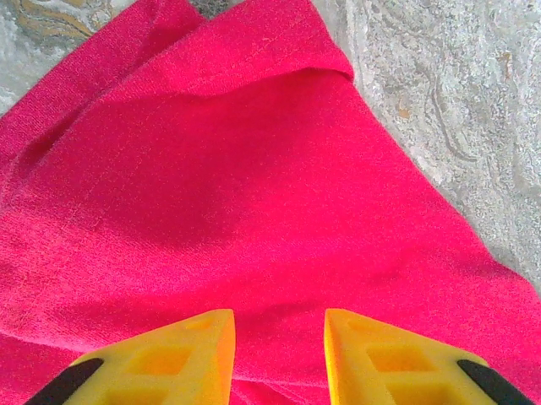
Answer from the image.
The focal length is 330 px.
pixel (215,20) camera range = 0.094m
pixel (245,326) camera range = 0.126m
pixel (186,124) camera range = 0.107m
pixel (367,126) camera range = 0.135m
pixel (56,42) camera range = 0.112m
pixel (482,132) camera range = 0.172m
